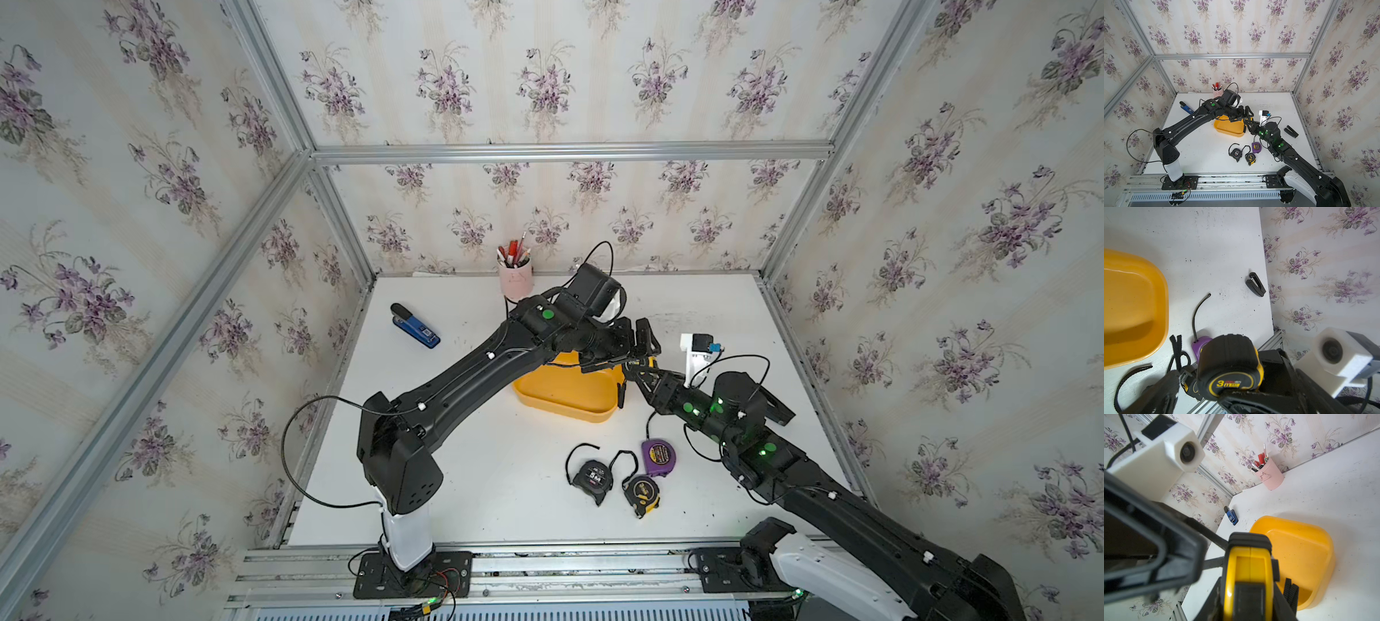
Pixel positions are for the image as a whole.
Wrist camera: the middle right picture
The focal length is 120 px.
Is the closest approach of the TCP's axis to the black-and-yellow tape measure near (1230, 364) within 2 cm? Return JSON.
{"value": true}

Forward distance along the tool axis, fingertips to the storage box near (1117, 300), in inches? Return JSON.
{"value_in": 5.5}

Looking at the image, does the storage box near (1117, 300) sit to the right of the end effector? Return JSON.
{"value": false}

